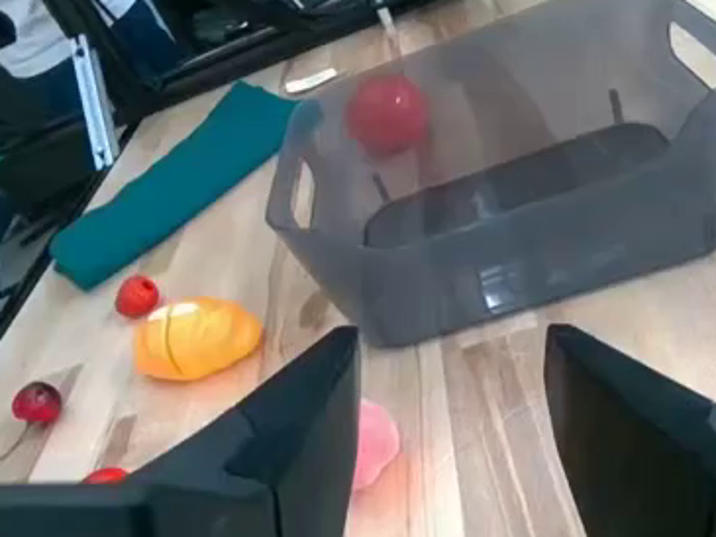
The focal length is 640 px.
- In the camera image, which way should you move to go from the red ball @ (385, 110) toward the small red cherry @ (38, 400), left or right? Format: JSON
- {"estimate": "left"}
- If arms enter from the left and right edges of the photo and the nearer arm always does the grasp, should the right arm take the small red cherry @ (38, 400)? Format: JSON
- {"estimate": "no"}
